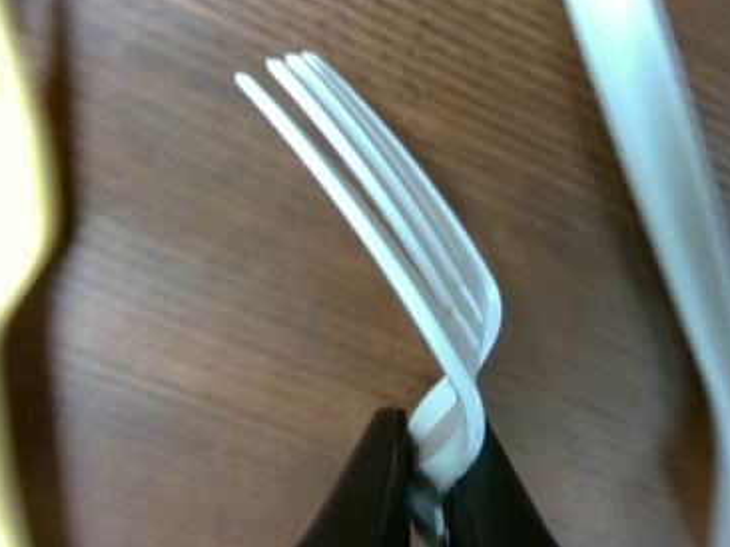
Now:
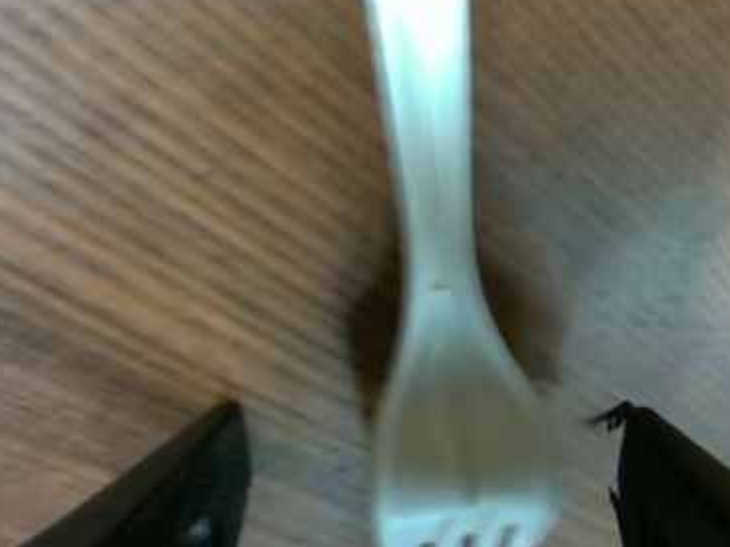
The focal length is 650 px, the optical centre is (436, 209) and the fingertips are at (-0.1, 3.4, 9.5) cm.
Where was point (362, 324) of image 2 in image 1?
[677, 465]
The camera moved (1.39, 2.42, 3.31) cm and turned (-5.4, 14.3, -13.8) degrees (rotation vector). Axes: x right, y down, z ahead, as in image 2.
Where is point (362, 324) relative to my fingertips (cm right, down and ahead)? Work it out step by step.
In image 1: (677, 465)
Lens distortion: small
Without the rotation = (677, 465) rotated by (5.4, -14.3, 13.8) degrees = (447, 414)
Shift in y = 414 − 324 = 90 px
Pixels from centre = 414 − 209 = 205 px
Depth = (focal length × move down − pixels from centre × move ahead) / shift = (650 × 2.42 − 205 × 3.31) / 90 = (1573 − 678.55) / 90 = 894.45 / 90 = 9.9 cm
Right of the camera = (x − centre x) × depth / focal length = (362 − 436) × 9.9 / 650 = -1.1 cm
Down from the camera = (y − centre y) × depth / focal length = (324 − 209) × 9.9 / 650 = 1.8 cm
Offset = (right, down, depth) − fingertips = (-1.1, 1.8, 9.9) − (-0.1, 3.4, 9.5) = (-1.0, -1.6, 0.4) cm
Between the fingers? maybe
